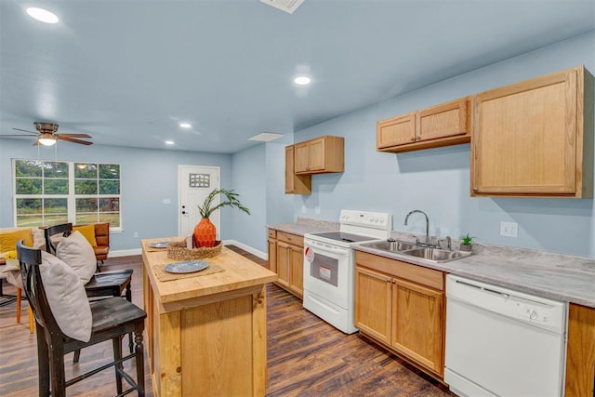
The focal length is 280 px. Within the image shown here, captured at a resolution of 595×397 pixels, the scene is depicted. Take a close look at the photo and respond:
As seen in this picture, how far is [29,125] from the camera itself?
4152 mm

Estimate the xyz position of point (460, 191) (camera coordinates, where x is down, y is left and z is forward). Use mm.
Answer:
(-65, -1431, 2465)

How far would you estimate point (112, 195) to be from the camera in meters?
6.04

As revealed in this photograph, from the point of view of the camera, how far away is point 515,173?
1.90 metres

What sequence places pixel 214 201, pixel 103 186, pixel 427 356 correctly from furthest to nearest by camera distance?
pixel 214 201, pixel 103 186, pixel 427 356

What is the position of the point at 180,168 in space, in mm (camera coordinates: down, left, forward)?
(-710, 2785, 6707)

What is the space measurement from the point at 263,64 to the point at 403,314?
2.31 meters

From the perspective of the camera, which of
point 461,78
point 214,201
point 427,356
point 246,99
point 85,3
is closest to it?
point 85,3

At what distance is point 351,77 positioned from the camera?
8.29ft

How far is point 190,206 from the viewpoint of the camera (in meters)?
6.85

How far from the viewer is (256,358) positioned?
167 cm

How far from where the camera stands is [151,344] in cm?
204

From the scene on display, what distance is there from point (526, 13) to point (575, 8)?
245 millimetres

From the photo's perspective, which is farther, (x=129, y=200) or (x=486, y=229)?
(x=129, y=200)

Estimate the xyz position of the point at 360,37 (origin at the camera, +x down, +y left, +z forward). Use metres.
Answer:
(-1.08, -0.42, 1.89)

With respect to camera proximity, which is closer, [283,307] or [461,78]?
[461,78]

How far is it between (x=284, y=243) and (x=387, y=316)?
71.2 inches

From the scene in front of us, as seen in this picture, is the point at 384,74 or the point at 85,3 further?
the point at 384,74

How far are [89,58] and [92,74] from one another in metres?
0.36

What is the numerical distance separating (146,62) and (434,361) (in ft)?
10.3

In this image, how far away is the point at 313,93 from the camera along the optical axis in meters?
2.93

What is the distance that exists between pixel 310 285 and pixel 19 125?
489cm

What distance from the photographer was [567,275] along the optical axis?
170cm
